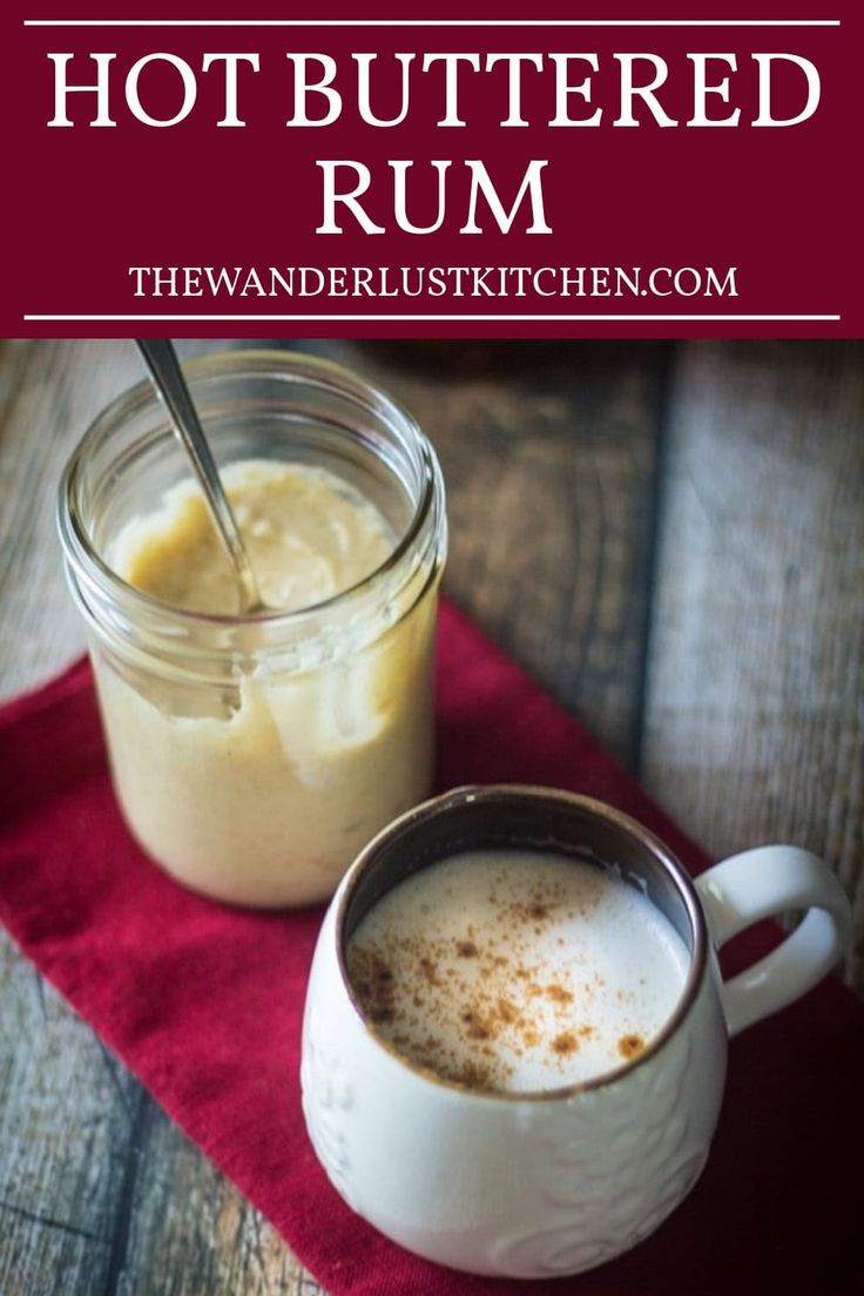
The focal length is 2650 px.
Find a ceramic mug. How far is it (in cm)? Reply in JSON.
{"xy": [571, 1133], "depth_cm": 53.1}
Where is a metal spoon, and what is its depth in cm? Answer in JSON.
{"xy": [200, 461], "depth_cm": 62.1}
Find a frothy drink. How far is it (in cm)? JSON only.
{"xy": [515, 970], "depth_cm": 57.1}
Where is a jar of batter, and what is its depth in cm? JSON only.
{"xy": [289, 674], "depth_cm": 60.7}
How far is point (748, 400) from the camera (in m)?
0.781
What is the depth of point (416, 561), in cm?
61.2
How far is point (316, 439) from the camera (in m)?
0.677
